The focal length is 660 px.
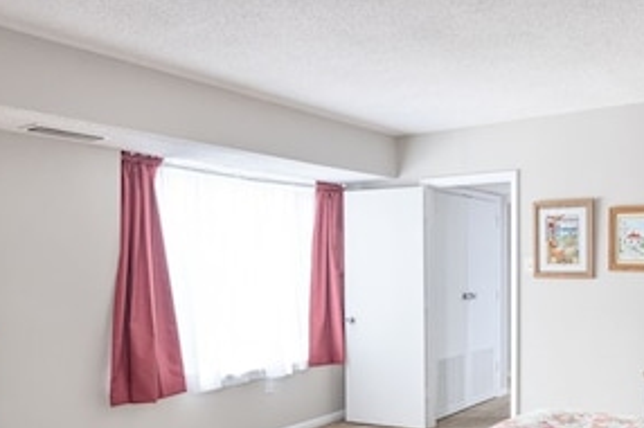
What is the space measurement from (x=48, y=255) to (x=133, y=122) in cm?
92

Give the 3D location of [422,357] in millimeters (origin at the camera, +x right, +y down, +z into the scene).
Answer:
(829, 1169, 5205)

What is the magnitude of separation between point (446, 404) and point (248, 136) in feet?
9.62

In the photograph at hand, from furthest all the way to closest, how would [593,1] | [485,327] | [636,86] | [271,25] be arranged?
1. [485,327]
2. [636,86]
3. [271,25]
4. [593,1]

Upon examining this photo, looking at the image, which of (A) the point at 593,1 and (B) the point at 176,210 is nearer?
(A) the point at 593,1

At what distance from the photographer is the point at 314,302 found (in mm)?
5535

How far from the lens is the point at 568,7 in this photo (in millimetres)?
2729

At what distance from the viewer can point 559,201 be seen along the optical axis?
449 centimetres

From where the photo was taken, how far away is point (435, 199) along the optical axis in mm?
5493

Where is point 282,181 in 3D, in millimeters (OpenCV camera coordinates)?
(-267, -233, 5415)

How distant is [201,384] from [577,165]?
3.00 meters

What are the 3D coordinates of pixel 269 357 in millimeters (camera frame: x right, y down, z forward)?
(-376, 1110, 5091)

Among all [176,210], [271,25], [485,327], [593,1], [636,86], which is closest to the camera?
[593,1]

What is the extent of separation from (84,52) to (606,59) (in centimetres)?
260

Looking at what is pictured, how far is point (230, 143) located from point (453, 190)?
7.67ft

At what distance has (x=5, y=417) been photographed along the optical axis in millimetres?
3709

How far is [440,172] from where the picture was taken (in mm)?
5214

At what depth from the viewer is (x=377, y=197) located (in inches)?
218

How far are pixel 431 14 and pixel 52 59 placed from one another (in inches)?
69.4

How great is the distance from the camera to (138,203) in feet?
14.3

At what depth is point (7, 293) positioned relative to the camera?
3.78 metres

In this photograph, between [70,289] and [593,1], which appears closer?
[593,1]

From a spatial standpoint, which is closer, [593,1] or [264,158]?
[593,1]
